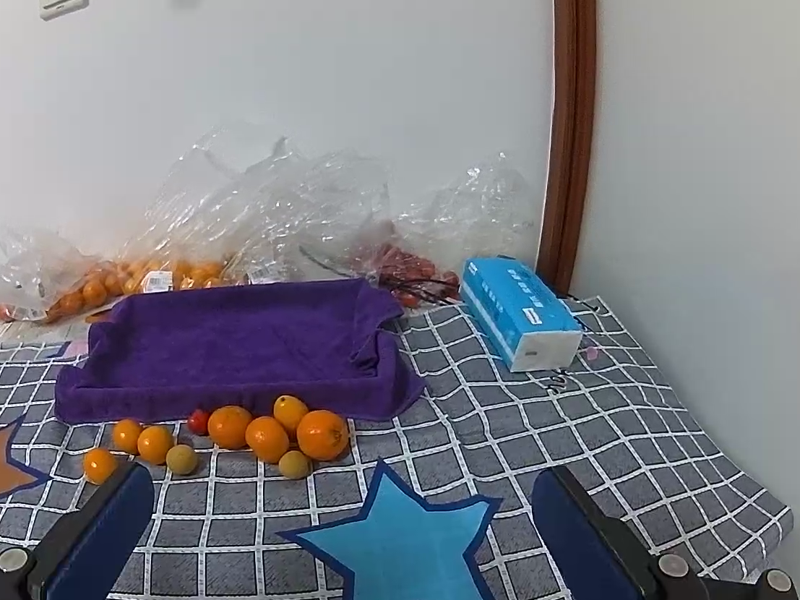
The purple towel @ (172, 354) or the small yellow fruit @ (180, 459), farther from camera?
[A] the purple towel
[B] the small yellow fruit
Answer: [A]
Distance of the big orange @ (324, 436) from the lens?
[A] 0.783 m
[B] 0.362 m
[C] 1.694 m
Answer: [B]
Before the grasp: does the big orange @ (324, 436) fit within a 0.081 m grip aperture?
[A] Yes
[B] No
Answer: [A]
